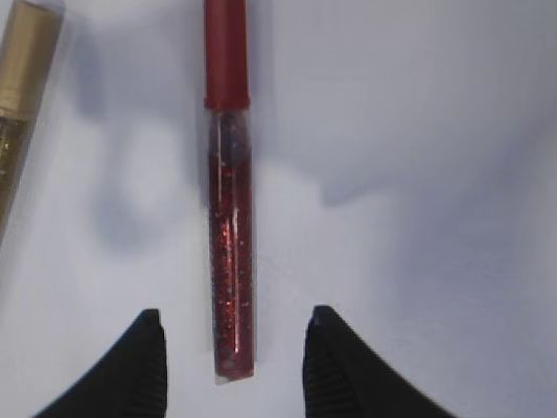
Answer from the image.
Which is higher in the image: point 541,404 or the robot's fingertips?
The robot's fingertips are higher in the image.
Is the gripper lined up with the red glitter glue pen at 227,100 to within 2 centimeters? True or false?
false
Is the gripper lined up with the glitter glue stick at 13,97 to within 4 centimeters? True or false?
false
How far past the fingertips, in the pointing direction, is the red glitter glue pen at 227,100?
5.1 centimeters or so.
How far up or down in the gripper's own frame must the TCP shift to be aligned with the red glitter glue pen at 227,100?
It's 4.2 centimeters up.
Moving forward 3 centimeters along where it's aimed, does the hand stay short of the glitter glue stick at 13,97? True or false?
true
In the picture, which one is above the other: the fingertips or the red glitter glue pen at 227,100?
In the picture, the red glitter glue pen at 227,100 is above the fingertips.
